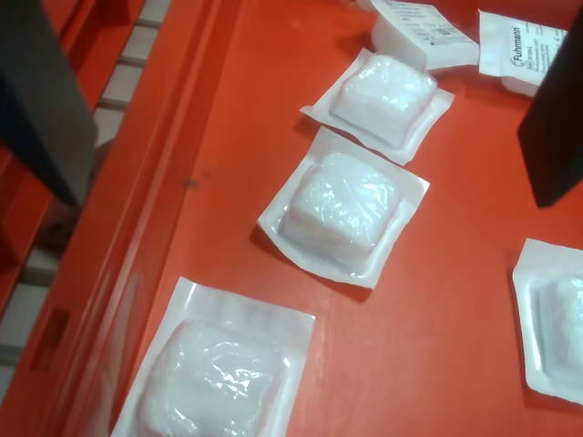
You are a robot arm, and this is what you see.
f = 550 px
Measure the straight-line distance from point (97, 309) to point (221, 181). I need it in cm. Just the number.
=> 13.6
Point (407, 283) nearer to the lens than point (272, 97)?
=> Yes.
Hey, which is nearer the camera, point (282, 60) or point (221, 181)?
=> point (221, 181)
